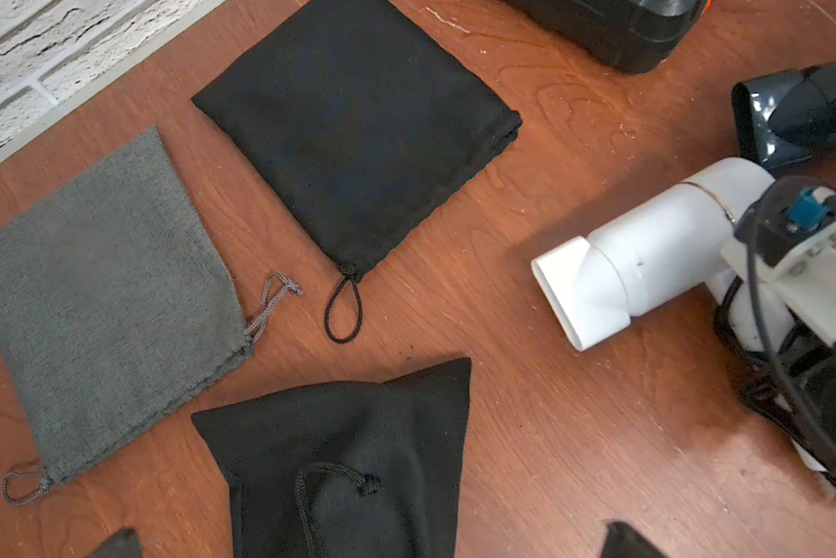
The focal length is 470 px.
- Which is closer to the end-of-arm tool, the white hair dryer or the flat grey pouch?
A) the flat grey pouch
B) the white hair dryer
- B)
